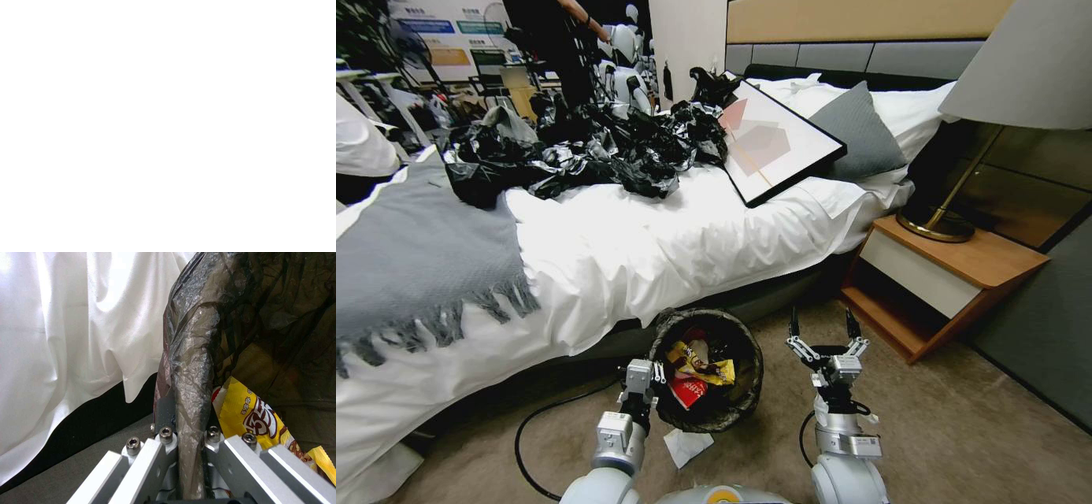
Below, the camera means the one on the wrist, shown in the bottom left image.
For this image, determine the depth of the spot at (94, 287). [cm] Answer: I'd estimate 23 cm.
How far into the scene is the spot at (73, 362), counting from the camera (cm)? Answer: It's roughly 28 cm from the lens.
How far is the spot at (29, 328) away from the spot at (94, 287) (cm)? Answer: Just about 10 cm.
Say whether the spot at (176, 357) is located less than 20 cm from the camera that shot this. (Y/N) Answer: Y
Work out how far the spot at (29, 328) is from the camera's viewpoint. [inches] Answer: It's about 9 in away.
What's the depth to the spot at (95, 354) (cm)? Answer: Its depth is about 27 cm.
